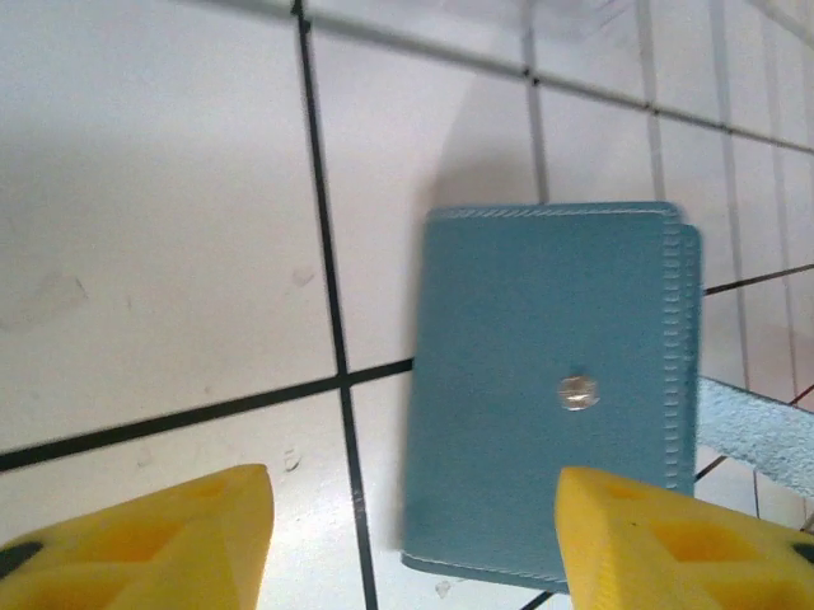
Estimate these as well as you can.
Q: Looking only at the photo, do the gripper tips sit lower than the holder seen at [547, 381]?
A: yes
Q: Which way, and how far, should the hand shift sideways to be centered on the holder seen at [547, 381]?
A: 41 millimetres right
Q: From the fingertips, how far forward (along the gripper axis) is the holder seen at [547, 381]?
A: about 55 millimetres
